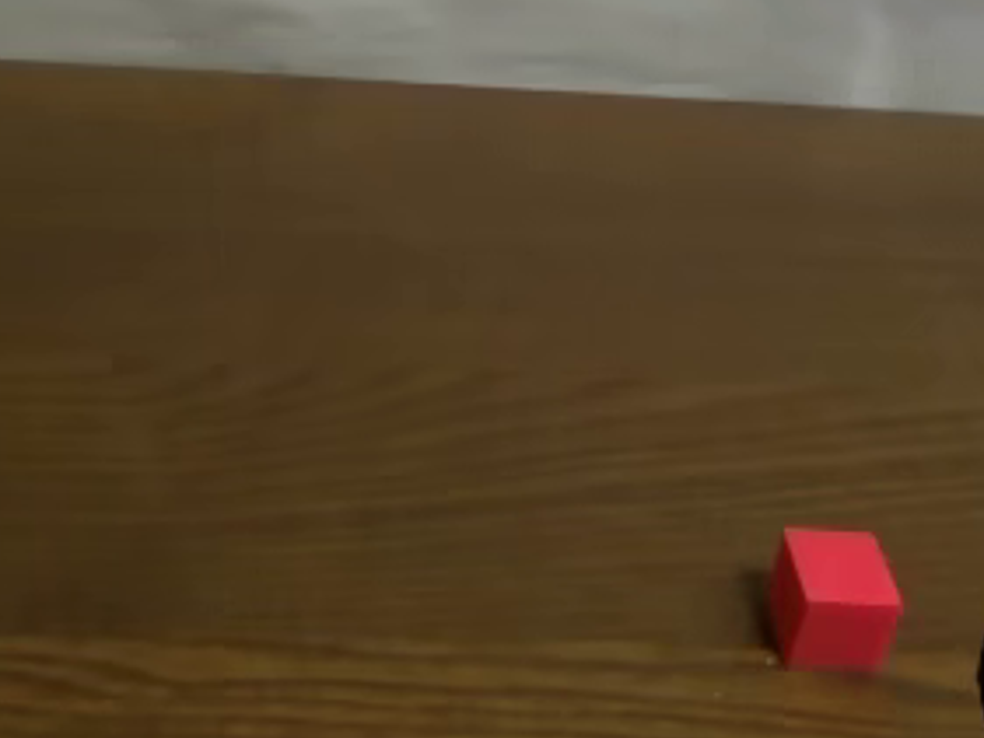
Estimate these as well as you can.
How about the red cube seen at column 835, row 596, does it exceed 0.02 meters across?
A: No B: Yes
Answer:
B
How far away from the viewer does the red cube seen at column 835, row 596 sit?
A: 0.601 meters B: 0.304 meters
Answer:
B
